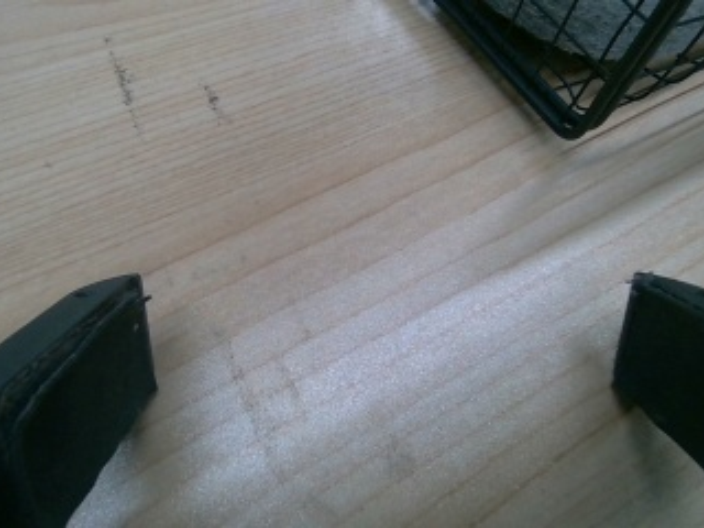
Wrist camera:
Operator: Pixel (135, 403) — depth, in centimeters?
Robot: Roughly 8.0 centimeters from the viewpoint.
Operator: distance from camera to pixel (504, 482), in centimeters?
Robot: About 8.9 centimeters from the camera.
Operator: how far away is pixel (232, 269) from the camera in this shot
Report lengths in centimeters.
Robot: About 10.7 centimeters from the camera.
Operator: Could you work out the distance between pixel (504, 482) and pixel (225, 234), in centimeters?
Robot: I'd say 7.8 centimeters.
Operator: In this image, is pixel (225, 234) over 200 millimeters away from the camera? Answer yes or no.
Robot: No.
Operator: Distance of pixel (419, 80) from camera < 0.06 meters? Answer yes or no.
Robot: No.
